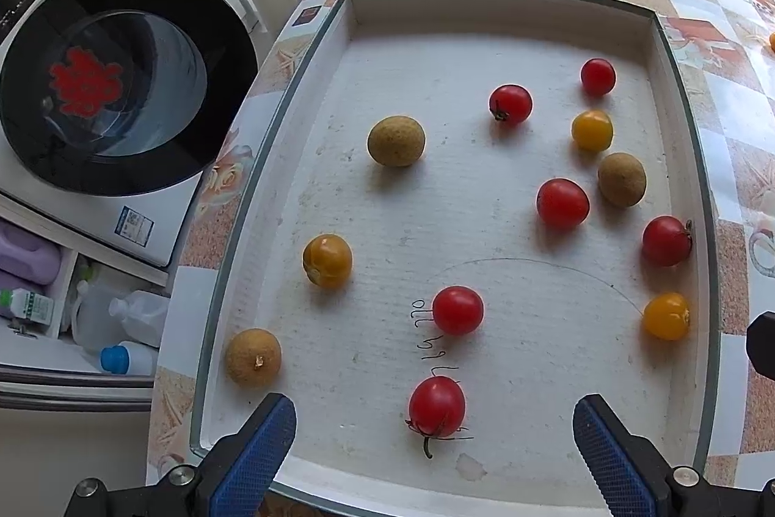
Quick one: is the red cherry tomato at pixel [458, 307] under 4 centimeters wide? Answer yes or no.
yes
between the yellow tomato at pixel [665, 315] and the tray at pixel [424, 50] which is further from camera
the tray
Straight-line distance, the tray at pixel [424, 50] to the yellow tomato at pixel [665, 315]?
20.4 centimeters
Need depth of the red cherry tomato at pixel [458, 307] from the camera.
14.6 centimeters
